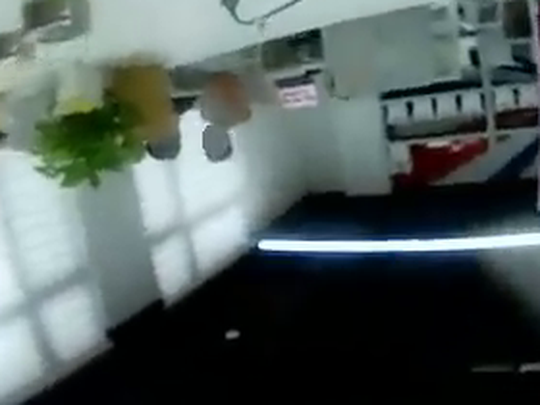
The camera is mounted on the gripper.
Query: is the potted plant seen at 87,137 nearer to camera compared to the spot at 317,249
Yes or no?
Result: Yes
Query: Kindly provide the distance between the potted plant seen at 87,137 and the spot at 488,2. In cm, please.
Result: 319
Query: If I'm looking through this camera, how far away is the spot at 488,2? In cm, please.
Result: 266
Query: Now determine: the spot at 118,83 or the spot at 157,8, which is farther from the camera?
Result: spot at 118,83
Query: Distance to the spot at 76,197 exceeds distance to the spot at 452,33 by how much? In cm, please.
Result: 79
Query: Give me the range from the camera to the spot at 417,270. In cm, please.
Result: 359
